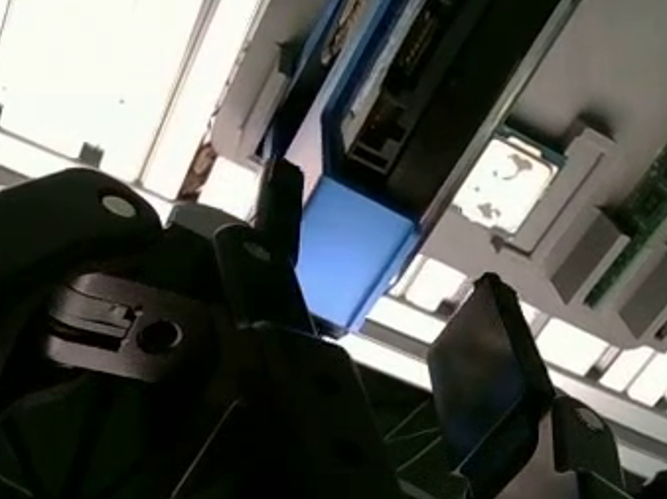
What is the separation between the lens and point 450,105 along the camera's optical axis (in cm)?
14.1

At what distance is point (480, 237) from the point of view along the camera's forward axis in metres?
0.312

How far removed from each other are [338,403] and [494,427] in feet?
0.153

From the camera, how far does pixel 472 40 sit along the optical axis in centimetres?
13.6

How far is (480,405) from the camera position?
13.3 cm

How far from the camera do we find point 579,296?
303 millimetres

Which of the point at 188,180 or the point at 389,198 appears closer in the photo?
the point at 389,198

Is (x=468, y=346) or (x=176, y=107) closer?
(x=468, y=346)

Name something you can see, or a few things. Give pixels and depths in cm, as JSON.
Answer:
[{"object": "disk", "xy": [446, 20], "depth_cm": 13.6}]

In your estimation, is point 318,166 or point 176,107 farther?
point 176,107

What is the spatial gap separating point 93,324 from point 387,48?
2.98 inches

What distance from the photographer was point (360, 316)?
0.502ft

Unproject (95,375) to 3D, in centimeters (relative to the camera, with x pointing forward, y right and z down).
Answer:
(10.1, -3.1, 1.7)

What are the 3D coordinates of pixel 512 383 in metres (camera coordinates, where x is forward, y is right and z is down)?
(0.127, 0.029, 0.022)

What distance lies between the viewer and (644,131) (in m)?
0.300

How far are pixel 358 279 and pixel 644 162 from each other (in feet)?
0.647

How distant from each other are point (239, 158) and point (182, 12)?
5.5 centimetres

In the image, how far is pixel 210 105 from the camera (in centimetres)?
29.7
